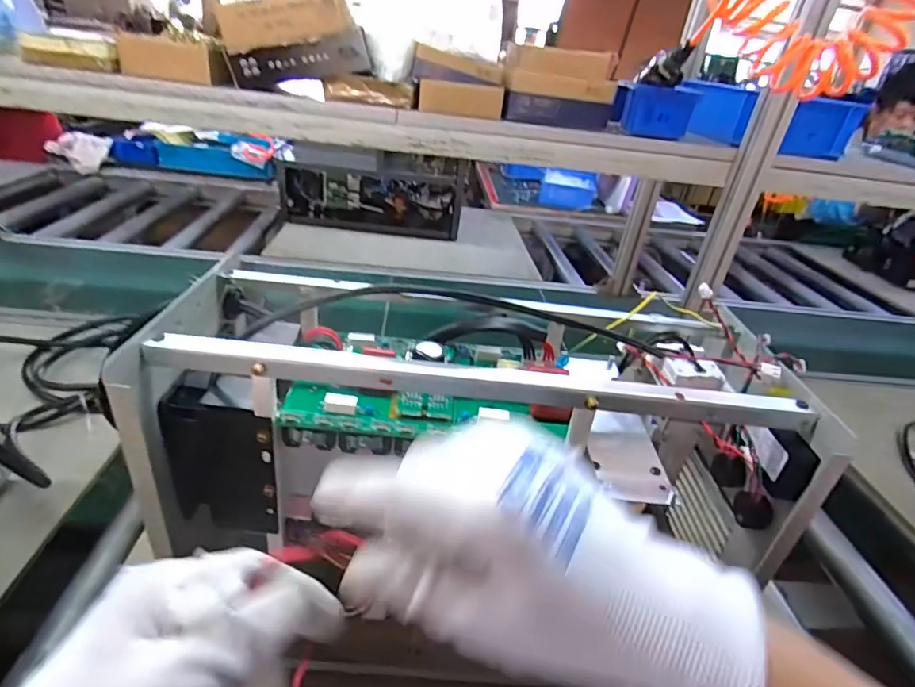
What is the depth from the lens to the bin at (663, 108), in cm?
82.3
